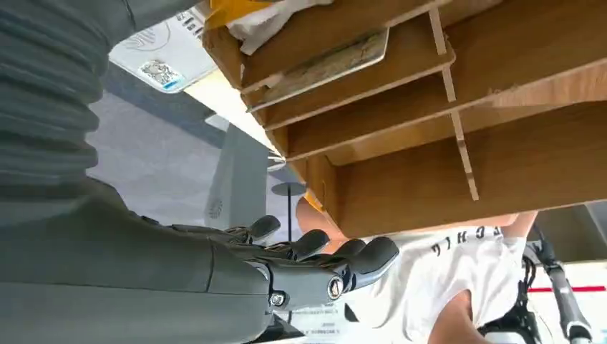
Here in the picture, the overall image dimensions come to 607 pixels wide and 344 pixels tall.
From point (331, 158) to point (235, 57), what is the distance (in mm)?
119

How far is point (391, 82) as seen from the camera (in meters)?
0.149

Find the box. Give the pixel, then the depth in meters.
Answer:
(429, 143), 0.233 meters

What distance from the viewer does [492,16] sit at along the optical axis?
16.1 centimetres

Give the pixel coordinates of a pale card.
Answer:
(326, 61)

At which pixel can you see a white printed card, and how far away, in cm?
[167,51], 20.7 cm

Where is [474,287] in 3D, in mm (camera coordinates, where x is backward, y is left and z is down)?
(-722, -400, 267)

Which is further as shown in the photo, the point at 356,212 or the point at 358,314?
the point at 358,314

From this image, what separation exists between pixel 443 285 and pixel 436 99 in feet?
2.183

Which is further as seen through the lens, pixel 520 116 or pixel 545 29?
pixel 520 116

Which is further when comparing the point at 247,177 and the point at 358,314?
the point at 247,177

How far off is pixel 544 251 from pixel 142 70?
6.367 ft

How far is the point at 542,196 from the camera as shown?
0.187m

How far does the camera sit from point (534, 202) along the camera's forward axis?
188 mm

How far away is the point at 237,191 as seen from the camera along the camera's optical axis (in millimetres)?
1341

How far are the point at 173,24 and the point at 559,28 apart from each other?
0.671ft

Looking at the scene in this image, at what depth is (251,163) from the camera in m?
1.445

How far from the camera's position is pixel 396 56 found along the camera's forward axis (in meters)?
0.153

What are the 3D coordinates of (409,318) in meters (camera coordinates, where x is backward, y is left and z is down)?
(-0.696, -0.237, 0.327)

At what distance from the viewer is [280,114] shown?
18.0cm
